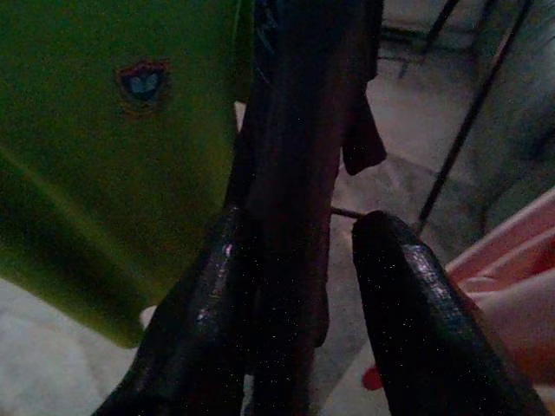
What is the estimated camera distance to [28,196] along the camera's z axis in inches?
9.09

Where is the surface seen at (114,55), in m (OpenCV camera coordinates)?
(-0.098, -0.090, 0.210)

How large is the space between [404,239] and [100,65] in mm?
208

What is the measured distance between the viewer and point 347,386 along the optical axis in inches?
26.37

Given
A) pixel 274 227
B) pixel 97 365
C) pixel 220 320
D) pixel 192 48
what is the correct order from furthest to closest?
1. pixel 97 365
2. pixel 192 48
3. pixel 274 227
4. pixel 220 320

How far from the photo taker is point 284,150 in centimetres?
7.9

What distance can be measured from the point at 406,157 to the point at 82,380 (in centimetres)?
89.2

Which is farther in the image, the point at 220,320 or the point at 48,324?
the point at 48,324

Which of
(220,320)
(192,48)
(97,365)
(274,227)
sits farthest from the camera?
(97,365)

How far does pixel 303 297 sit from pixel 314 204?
23 millimetres

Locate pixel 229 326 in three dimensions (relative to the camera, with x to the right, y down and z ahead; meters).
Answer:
(-0.009, 0.021, 0.062)

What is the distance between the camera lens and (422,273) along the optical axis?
0.223 ft

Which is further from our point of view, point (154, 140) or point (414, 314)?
point (154, 140)

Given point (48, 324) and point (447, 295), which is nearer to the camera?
point (447, 295)

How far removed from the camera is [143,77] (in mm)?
230

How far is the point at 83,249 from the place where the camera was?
287 millimetres

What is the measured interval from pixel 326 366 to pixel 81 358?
0.470 metres

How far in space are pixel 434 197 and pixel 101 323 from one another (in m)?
0.691

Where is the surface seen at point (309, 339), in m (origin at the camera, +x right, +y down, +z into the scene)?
(0.007, 0.033, 0.085)

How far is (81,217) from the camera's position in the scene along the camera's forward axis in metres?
0.266

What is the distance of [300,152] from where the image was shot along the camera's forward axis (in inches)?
3.07

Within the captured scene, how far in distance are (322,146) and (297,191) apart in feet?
0.038

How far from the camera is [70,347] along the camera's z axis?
2.217 feet
